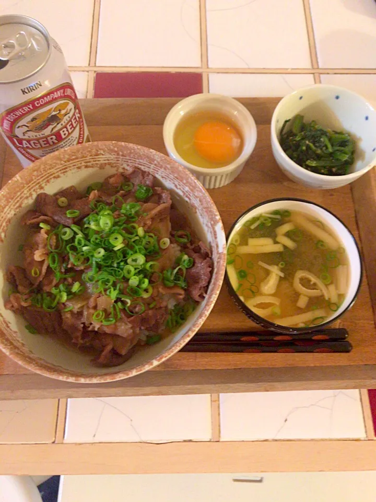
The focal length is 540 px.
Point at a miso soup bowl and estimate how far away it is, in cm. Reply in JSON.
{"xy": [338, 232], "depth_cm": 47.5}
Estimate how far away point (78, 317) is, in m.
0.417
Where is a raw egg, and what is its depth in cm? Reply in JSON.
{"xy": [208, 139], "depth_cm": 50.9}
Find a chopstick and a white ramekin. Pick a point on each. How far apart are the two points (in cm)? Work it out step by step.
Chopstick: at (270, 342), depth: about 45.3 cm
White ramekin: at (225, 110), depth: about 50.8 cm
Offset across the image: about 21.0 cm
Depth offset = 50.8 - 45.3 = 5.5 cm
Total distance = sqrt(offset across the image^2 + depth offset^2) = sqrt(21.0^2 + 5.5^2) = 21.7 cm
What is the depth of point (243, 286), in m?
0.472
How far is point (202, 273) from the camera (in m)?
0.416
